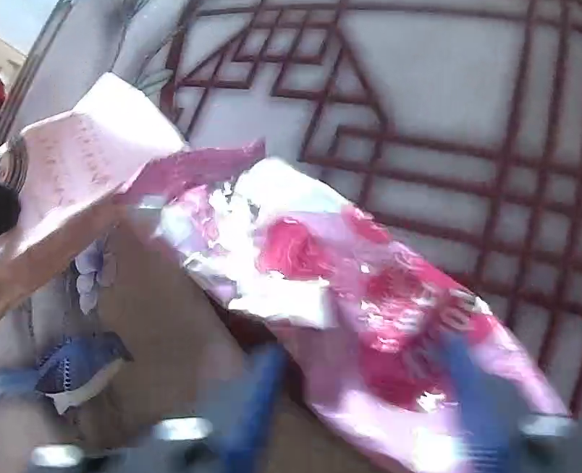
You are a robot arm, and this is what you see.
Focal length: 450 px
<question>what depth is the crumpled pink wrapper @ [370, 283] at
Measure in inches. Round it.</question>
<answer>4 inches</answer>
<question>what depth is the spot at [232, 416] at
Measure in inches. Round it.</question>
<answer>3 inches</answer>
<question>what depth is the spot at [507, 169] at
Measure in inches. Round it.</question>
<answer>5 inches</answer>
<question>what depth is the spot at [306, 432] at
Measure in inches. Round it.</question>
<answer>6 inches</answer>
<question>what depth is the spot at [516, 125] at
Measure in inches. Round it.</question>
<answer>5 inches</answer>
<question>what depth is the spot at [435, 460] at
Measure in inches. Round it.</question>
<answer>3 inches</answer>
